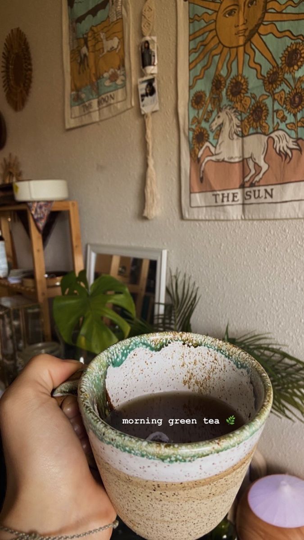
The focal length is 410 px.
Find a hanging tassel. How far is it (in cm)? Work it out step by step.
Position in the image: (150, 174)
Edge pixels: (148, 114), (151, 218)
Size in the image = √((151 - 148)² + (218 - 114)²) = 104 px
Real size ≈ 25.1 cm
Distance from the camera = focal length · real size / size in the image = 410 · 25.1 / 104 = 99.0 cm
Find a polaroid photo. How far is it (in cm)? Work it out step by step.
Position in the image: (148, 95)
Edge pixels: (147, 76), (148, 112)
Size in the image = √((148 - 147)² + (112 - 76)²) = 36 px
Real size ≈ 8.3 cm
Distance from the camera = focal length · real size / size in the image = 410 · 8.3 / 36 = 94.5 cm
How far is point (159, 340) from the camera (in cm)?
43.7
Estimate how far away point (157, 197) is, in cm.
99.6
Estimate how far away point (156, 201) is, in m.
0.999
